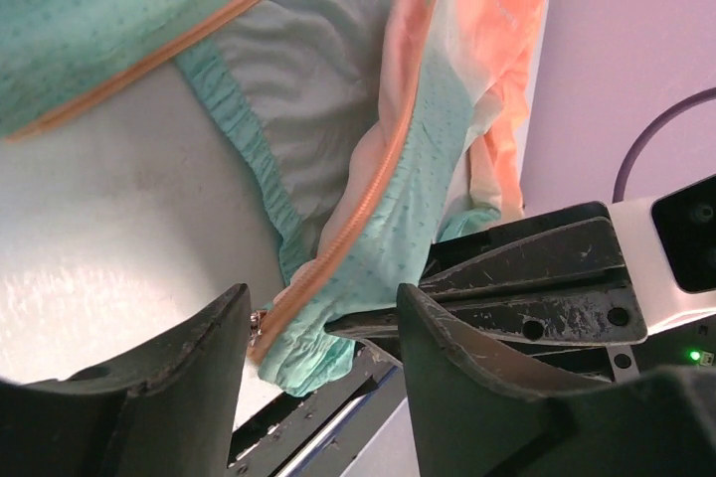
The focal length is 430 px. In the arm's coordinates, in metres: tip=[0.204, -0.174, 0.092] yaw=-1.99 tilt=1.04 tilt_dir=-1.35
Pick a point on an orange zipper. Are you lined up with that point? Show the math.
Orange zipper: at (303, 288)
Spot straight below the gripper: (170, 239)
Offset right in the picture: about -0.008 m (measured parallel to the ground, though from here the point appears right of the landing spot)
Offset up in the picture: about 0.003 m
Picture right, in the arm's axes = (cos(yaw), sin(yaw)) = (cos(-1.99), sin(-1.99)) = (-0.407, -0.913)
Picture up, in the arm's axes = (-sin(yaw), cos(yaw)) = (0.913, -0.407)
Move = offset right * picture right + offset up * picture up = -0.008 * (-0.407, -0.913) + 0.003 * (0.913, -0.407) = (0.006, 0.006) m
Goal = tip + move = (0.204, -0.174) + (0.006, 0.006) = (0.210, -0.168) m
Distance to move = sqrt(0.006^2 + 0.006^2) = 0.008 m
Lined up (within 0.02 m)? 0.008 < 0.02, so yes
